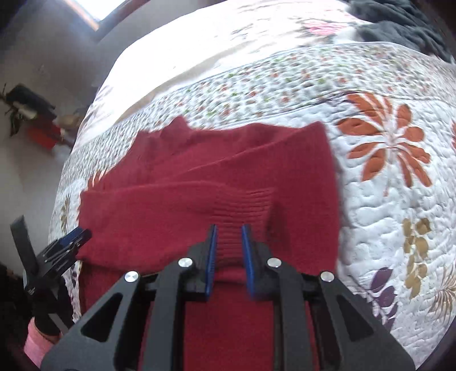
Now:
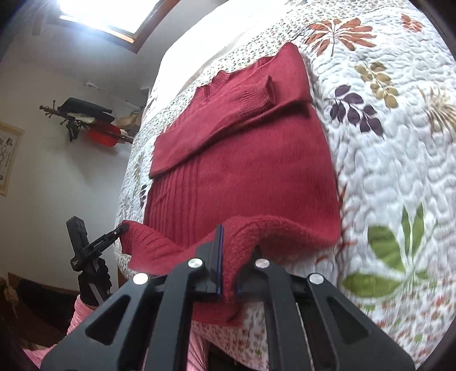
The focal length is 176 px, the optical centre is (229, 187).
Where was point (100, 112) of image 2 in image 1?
[43, 106]
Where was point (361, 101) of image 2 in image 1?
[392, 299]
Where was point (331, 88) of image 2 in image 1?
[369, 269]
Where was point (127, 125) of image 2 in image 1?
[68, 124]
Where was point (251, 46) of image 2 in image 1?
[234, 82]
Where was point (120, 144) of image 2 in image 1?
[58, 147]
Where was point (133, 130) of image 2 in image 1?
[73, 131]
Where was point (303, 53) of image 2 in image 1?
[332, 147]
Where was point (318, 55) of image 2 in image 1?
[364, 177]
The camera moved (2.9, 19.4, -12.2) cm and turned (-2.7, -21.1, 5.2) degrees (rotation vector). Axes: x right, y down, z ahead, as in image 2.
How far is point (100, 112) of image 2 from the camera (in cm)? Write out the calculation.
In image 1: (43, 106)
Lens distortion: too large to triangulate
Estimated depth ≈ 148.9 cm
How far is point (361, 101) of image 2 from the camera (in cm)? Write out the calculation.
In image 1: (392, 299)
Lens distortion: too large to triangulate
Estimated depth ≈ 14.7 cm
